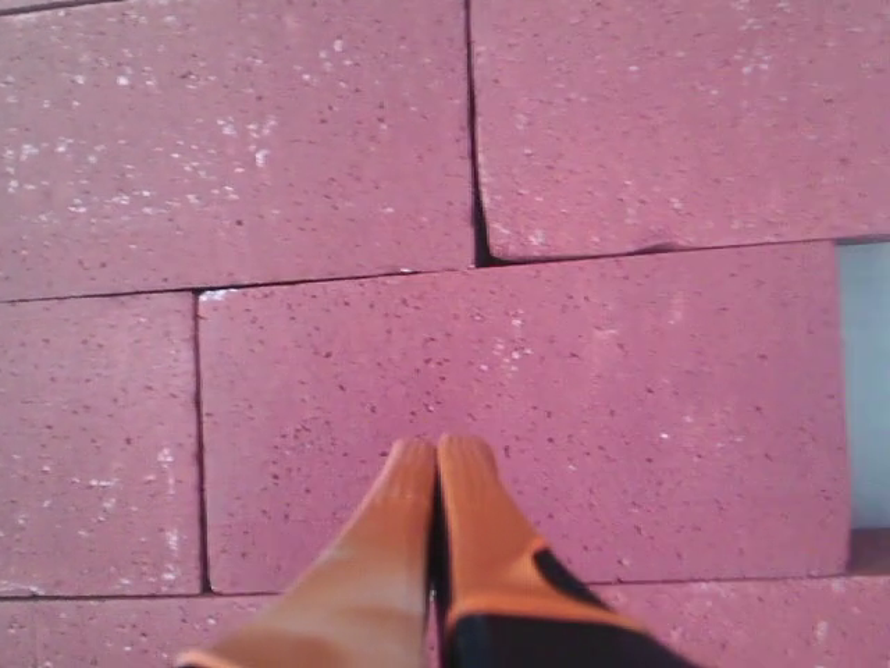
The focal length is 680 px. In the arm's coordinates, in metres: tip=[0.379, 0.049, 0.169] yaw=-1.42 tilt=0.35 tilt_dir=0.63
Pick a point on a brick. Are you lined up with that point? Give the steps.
Brick: at (529, 418)
Going straight down, the gripper lands at: (495, 372)
Offset right in the picture ≈ 0.013 m
Offset up in the picture ≈ -0.017 m
Picture right, in the arm's axes = (cos(yaw), sin(yaw)) = (cos(-1.42), sin(-1.42)) = (0.150, -0.989)
Picture up, in the arm's axes = (-sin(yaw), cos(yaw)) = (0.989, 0.150)
Move = offset right × picture right + offset up × picture up = 0.013 × (0.150, -0.989) + (-0.017) × (0.989, 0.150) = (-0.015, -0.015) m
Target = tip + move = (0.379, 0.049) + (-0.015, -0.015) = (0.364, 0.034) m
Length of the move = √((-0.015)² + (-0.015)²) = 0.021 m
Lined up (within 0.02 m)? 0.021 ≥ 0.02, so no
